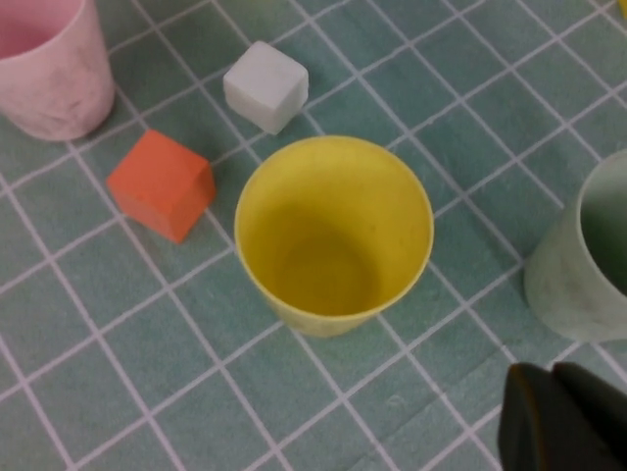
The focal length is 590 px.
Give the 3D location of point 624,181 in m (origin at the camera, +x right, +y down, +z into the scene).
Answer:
(0.142, -0.028, 0.266)

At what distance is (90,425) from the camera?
28.9 cm

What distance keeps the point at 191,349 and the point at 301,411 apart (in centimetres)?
6.4

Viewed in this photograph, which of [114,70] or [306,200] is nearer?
[306,200]

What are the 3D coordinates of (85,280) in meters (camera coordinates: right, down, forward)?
(-0.116, 0.019, 0.313)

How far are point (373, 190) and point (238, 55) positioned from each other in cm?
15.3

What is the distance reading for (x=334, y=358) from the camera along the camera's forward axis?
30.3 centimetres

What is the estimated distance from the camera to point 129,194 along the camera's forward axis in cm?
29.0

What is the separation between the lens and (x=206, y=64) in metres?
0.363

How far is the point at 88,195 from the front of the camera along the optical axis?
0.330 meters

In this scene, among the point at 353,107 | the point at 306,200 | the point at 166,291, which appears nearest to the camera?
the point at 306,200

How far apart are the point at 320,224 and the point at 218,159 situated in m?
0.077

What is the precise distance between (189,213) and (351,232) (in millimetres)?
86

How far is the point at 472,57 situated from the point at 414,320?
176 mm

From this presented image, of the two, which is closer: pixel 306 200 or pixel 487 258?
pixel 306 200

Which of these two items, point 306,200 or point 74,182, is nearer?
point 306,200

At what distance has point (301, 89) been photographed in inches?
13.45

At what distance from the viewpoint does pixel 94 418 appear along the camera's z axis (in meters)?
0.290

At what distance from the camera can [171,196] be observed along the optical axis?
0.955ft

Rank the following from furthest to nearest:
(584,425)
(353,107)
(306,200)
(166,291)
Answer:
(353,107)
(166,291)
(306,200)
(584,425)

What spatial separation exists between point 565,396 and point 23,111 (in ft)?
0.949

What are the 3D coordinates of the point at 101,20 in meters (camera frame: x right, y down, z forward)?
(-0.127, -0.139, 0.370)

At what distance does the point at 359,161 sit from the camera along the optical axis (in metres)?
0.255
